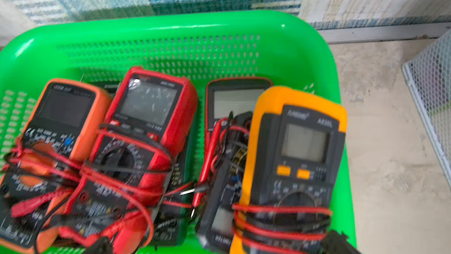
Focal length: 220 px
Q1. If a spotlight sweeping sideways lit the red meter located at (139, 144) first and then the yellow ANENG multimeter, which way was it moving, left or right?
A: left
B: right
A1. B

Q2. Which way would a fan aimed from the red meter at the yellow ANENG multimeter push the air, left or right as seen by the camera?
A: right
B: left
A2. A

